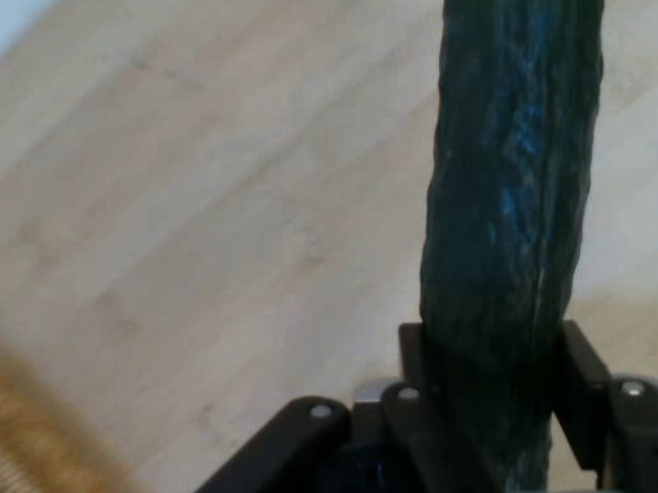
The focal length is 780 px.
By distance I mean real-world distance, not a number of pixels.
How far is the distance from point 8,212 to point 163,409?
0.116 m

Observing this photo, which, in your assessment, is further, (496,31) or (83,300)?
(83,300)

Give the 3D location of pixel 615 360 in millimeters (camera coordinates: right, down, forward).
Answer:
(108, 43, 295)

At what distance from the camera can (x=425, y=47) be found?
12.25 inches

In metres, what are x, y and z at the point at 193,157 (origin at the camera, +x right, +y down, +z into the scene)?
(-0.059, -0.039, 0.341)

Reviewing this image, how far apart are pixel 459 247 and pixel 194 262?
0.201 metres

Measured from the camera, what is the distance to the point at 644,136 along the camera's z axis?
289 millimetres

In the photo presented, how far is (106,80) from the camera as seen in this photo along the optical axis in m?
0.351

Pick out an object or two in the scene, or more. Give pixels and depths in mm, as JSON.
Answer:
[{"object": "cucumber", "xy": [513, 180], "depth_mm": 154}, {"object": "board", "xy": [215, 220], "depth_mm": 340}]

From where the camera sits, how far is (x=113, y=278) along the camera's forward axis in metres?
0.355

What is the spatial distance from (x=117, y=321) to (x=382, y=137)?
0.477 feet

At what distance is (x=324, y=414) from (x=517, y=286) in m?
0.051

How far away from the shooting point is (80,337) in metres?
0.361

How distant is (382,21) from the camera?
1.036 feet

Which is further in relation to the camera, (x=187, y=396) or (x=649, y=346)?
(x=187, y=396)

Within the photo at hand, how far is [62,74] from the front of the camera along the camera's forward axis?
357mm

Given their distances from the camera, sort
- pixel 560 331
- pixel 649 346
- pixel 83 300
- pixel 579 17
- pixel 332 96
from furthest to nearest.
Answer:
pixel 83 300 > pixel 332 96 > pixel 649 346 > pixel 560 331 > pixel 579 17

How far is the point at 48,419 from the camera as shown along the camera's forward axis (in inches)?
13.88
